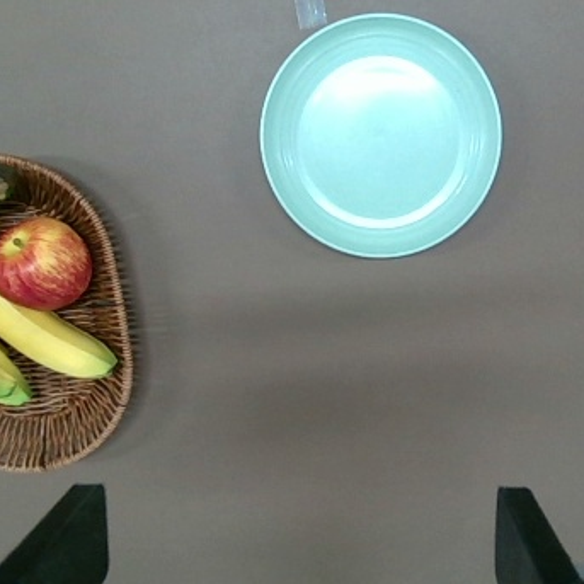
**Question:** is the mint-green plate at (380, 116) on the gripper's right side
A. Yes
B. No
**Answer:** A.

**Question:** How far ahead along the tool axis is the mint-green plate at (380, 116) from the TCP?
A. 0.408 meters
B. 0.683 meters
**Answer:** A.

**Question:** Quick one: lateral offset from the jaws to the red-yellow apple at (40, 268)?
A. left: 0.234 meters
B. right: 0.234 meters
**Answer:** A.

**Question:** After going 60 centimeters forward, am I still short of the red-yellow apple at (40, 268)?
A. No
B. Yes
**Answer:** A.

